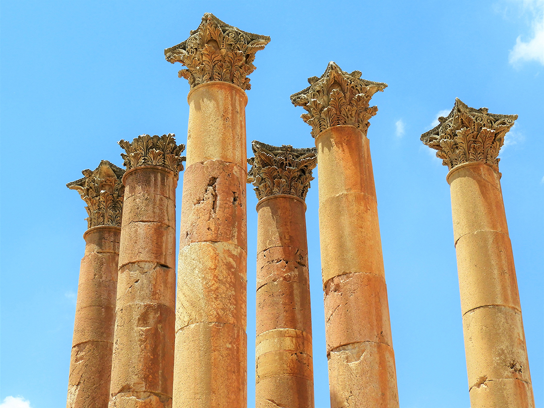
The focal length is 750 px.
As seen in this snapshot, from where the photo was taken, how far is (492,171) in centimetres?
2539

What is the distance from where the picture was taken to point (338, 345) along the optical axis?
18.9 meters

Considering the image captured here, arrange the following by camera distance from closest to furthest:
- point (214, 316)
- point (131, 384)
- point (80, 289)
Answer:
point (214, 316)
point (131, 384)
point (80, 289)

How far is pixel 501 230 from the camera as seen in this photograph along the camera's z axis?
79.2ft

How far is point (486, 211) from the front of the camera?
2434 centimetres

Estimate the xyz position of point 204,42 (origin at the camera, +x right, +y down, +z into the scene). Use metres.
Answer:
(-1.91, -4.57, 21.12)

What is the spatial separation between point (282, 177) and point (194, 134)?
27.7 feet

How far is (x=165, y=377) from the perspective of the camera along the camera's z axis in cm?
2248

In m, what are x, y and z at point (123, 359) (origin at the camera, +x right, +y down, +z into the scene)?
(-4.44, 4.66, 22.36)

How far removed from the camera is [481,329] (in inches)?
888

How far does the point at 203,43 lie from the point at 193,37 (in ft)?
1.67

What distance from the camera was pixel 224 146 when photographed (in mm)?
19375

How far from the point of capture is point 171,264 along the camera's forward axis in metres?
24.8

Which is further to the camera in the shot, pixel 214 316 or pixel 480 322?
pixel 480 322

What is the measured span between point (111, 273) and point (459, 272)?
12.5m

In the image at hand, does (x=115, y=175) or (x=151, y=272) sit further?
(x=115, y=175)

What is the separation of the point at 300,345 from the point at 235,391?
8.61m

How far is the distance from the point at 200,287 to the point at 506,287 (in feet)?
34.5

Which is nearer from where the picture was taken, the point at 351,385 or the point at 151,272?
the point at 351,385

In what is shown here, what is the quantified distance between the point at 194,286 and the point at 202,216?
6.18 feet

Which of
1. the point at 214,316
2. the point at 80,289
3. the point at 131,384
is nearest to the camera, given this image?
the point at 214,316

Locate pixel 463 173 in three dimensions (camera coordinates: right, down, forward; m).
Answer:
(6.51, -1.03, 25.36)

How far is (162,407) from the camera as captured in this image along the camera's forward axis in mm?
22078
